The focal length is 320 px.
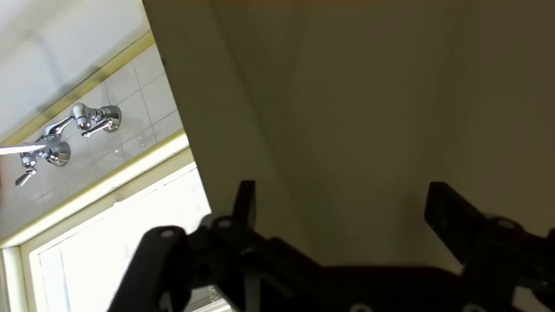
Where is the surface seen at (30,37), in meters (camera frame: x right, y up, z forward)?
(-0.667, 0.319, 0.851)

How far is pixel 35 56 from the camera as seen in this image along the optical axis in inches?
34.22

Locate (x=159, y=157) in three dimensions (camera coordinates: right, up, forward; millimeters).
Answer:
(-307, 0, 808)

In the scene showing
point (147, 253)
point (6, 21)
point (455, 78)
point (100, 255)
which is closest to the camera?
point (147, 253)

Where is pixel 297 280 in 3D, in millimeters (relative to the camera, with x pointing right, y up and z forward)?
(4, -31, 80)

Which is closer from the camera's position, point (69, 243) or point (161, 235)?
point (161, 235)

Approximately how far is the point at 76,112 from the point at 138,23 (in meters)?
0.261

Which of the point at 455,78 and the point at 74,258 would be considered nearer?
the point at 455,78

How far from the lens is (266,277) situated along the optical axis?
0.289 feet

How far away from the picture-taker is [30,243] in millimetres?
1010

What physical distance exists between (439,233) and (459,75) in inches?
4.03

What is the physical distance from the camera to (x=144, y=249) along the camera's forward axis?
10.0 cm

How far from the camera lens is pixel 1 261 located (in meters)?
0.972

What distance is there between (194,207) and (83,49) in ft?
1.656

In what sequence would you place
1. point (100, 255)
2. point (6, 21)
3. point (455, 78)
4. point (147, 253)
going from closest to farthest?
point (147, 253), point (455, 78), point (6, 21), point (100, 255)

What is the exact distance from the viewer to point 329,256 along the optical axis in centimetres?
17.2

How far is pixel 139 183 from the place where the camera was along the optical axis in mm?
863

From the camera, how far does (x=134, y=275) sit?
8.9 cm

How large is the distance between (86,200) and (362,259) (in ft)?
3.059

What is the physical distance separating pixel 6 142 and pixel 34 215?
259 millimetres

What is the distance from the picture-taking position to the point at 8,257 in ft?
3.242

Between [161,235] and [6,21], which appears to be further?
[6,21]

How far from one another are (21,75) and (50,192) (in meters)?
0.339
